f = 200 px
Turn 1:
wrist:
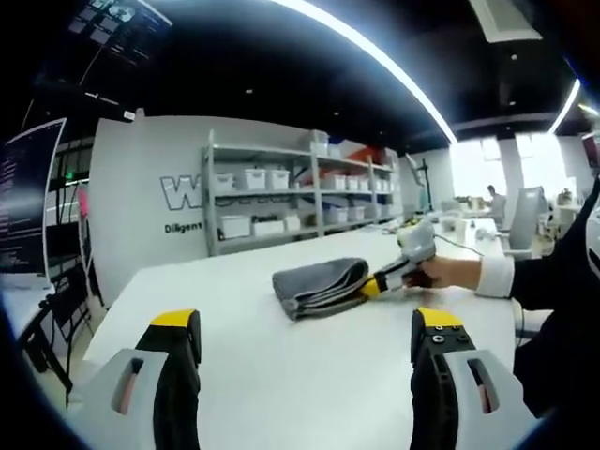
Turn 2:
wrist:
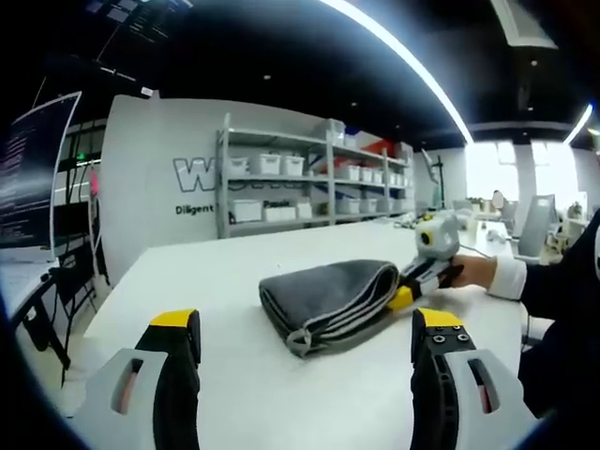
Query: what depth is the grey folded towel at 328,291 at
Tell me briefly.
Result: Around 25.2 cm.
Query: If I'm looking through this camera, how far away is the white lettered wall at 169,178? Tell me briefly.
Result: Estimated at 210.9 cm.
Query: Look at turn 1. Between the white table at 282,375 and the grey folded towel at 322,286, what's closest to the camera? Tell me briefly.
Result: Looks like the white table.
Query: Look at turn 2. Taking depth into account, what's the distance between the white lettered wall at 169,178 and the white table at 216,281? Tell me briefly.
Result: That's roughly 238.1 cm.
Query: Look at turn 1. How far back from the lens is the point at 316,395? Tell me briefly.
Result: Depth: 15.3 cm.
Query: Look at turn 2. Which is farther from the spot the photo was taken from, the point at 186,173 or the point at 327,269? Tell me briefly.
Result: The point at 186,173, by depth.
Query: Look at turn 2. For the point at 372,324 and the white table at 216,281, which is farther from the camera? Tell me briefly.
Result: Looks like the white table at 216,281.
